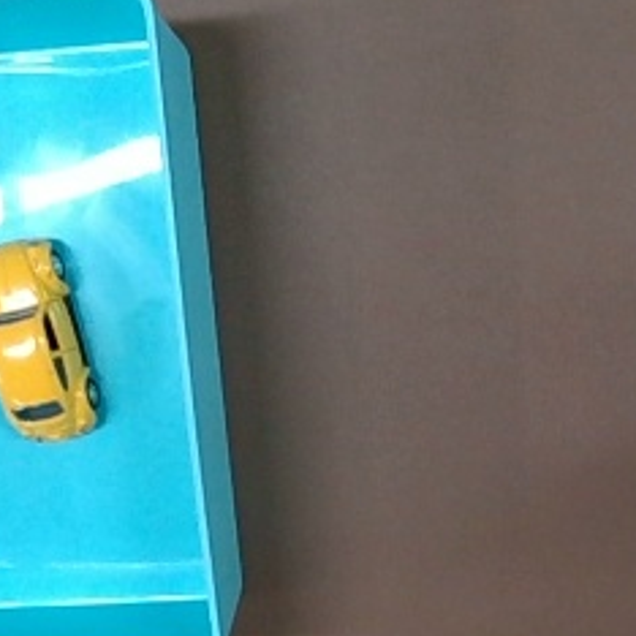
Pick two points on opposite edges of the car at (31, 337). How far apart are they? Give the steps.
Physical size ≈ 10.2 cm
Endpoints: (5, 242), (59, 439)
Size in the image = √((59 - 5)² + (439 - 242)²) = 204 px
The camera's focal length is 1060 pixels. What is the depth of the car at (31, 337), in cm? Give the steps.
Distance from the camera = focal length · physical size / size in the image = 1060 · 10.2 / 204 = 53.0 cm
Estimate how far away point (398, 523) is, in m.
0.58
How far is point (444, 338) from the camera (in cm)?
55.8
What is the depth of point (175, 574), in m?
0.59
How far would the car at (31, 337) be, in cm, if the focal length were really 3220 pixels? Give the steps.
Distance from the camera = focal length · physical size / size in the image = 3220 · 10.2 / 204 = 161.0 cm
